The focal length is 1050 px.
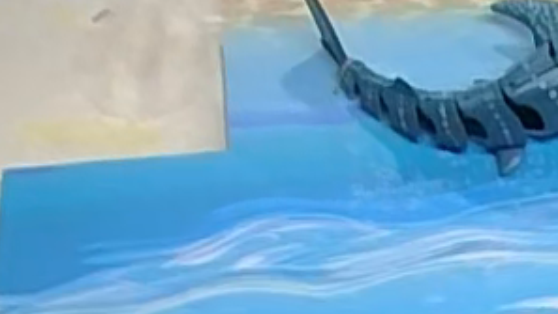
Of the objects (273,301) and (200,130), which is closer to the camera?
(273,301)

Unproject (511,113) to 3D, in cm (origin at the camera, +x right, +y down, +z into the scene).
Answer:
(12.6, -2.3, 55.7)

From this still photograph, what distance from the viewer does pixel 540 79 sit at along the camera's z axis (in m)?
0.549

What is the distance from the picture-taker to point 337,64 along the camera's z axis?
606 millimetres

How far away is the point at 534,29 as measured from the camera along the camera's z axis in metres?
0.622

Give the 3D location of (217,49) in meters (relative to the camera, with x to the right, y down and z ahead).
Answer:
(-0.038, -0.066, 0.652)

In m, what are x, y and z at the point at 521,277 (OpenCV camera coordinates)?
(0.122, 0.061, 0.521)

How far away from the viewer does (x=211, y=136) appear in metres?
0.592

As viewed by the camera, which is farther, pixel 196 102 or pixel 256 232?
pixel 196 102

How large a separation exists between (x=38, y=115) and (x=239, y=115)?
122 mm

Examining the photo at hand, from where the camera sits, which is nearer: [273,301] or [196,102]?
[273,301]

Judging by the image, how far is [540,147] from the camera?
0.575 meters

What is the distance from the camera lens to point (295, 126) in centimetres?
58.7

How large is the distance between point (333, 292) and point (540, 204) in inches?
4.91

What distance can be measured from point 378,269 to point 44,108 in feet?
0.759

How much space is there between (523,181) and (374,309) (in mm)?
119

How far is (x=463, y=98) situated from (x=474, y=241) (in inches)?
3.12

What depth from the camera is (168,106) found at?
0.629m

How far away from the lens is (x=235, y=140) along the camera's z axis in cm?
58.7

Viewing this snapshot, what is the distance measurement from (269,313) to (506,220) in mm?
135

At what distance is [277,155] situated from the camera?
1.888ft
